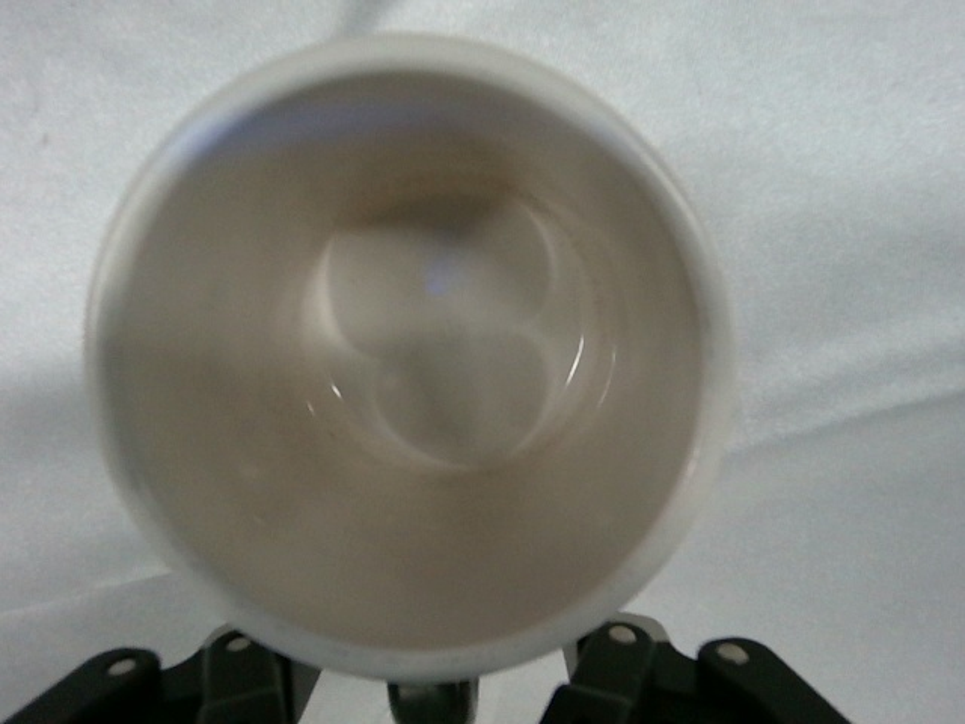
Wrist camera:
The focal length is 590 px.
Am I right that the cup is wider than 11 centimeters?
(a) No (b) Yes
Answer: (b) Yes
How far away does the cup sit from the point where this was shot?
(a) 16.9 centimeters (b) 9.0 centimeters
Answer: (a) 16.9 centimeters
